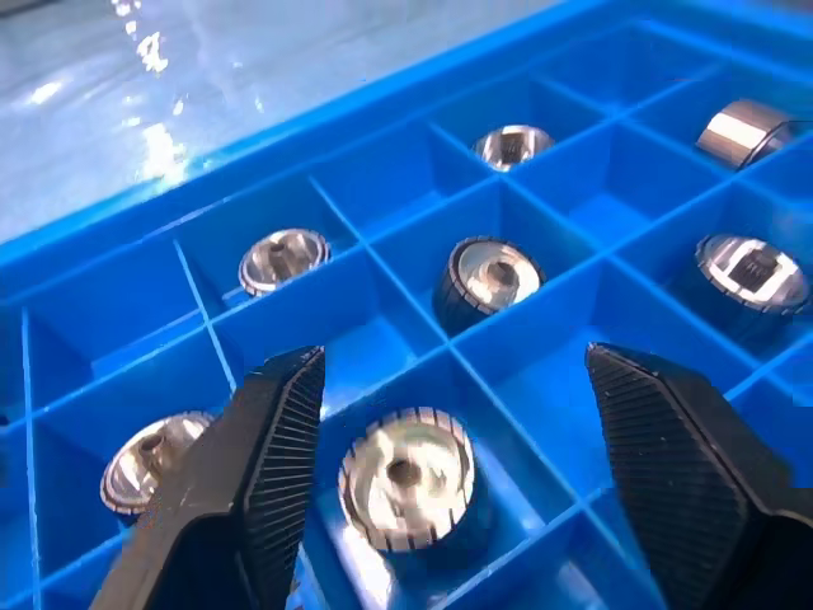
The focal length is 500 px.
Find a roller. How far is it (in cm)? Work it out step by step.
Location: (407, 478)
Edges: (338, 484), (484, 484)
Apparent size = 484 - 338 = 146 px
True size ≈ 3.8 cm
Depth = focal length × true size / apparent size = 500 × 3.8 / 146 = 13.0 cm
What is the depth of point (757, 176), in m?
0.164
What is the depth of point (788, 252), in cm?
15.5
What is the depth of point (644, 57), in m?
0.214
